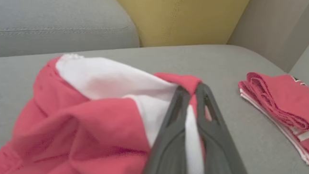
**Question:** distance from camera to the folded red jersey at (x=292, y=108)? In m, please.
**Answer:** about 0.349 m

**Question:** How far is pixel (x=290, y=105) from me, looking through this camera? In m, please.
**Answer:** about 0.353 m

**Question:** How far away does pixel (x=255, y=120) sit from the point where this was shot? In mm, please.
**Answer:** about 349 mm

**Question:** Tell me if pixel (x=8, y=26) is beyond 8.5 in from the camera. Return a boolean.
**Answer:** true

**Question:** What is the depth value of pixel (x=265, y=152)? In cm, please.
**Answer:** about 30.4 cm

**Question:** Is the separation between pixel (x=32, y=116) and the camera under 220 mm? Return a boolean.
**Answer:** true

